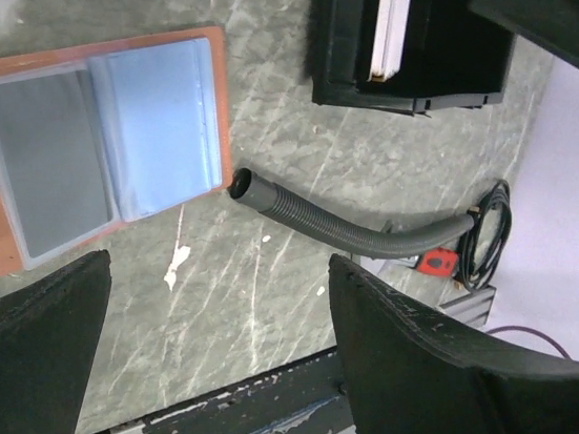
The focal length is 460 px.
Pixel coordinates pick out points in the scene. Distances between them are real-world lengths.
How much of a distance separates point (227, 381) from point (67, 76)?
0.924 feet

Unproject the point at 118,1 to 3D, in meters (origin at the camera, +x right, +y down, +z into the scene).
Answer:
(-0.089, -0.113, 0.225)

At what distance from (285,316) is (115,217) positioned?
0.209 metres

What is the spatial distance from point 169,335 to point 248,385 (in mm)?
119

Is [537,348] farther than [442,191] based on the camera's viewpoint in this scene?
Yes

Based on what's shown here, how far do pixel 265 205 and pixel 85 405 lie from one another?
182mm

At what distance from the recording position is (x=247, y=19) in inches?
11.30

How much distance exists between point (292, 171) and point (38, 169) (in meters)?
0.199

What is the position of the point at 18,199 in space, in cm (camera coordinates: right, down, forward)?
(-13.8, -0.9, 21.6)

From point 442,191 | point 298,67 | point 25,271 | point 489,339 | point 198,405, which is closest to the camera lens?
point 489,339

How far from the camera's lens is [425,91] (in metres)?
0.332

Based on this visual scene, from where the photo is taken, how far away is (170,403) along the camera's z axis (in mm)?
347

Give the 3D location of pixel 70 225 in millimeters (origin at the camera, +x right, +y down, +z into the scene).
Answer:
(-116, 5, 230)

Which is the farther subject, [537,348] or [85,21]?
[537,348]

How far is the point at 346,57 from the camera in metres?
0.301

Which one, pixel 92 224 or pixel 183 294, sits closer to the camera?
pixel 92 224

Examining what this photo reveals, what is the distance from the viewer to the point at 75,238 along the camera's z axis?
9.26 inches

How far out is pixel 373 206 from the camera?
1.522 ft

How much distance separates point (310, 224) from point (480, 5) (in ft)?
0.589

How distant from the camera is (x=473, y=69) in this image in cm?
39.8

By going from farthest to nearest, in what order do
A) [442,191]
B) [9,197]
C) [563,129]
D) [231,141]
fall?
[563,129] > [442,191] > [231,141] > [9,197]

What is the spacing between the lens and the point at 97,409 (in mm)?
299

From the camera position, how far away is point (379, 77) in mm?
313
